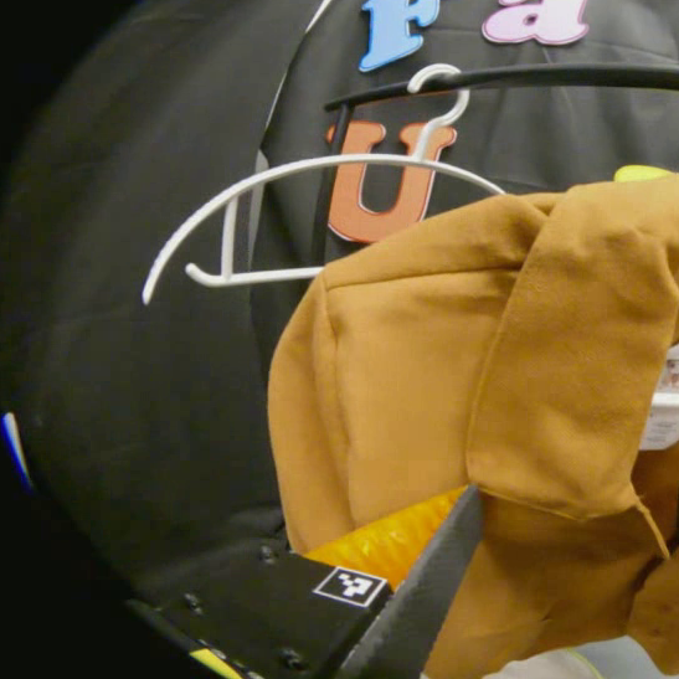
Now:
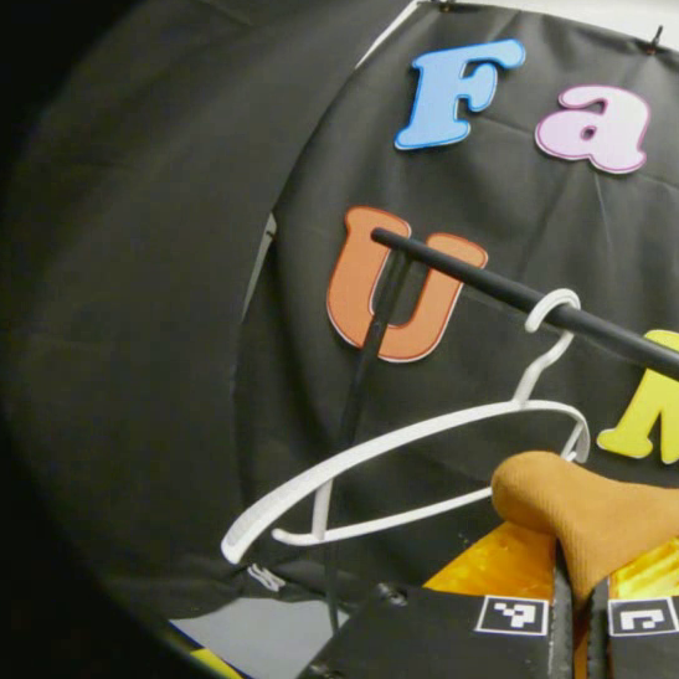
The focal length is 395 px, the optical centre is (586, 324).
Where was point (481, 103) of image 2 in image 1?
[428, 19]
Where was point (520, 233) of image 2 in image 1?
[483, 107]
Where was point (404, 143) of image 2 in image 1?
[367, 66]
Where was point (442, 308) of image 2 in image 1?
[422, 187]
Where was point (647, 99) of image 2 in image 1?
out of view
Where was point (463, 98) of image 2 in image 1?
[412, 19]
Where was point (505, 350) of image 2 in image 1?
hidden
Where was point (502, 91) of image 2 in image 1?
[445, 6]
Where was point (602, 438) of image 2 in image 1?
hidden
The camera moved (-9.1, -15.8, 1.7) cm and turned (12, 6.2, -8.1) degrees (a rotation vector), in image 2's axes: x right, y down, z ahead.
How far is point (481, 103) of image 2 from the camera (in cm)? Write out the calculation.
Same point in image 1: (428, 19)
Lens distortion: too large to triangulate
Estimated depth ≈ 60.9 cm
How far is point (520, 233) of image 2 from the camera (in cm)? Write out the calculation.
Same point in image 1: (483, 107)
Lens distortion: too large to triangulate
Estimated depth ≈ 65.1 cm
